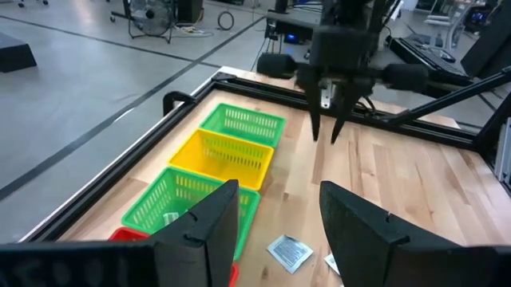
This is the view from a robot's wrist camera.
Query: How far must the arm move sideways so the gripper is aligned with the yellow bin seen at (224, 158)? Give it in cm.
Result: 7.6 centimeters left.
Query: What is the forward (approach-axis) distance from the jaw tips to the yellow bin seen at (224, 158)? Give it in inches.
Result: Approx. 14.8 inches.
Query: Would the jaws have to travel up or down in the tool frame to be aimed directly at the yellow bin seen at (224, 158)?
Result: Down.
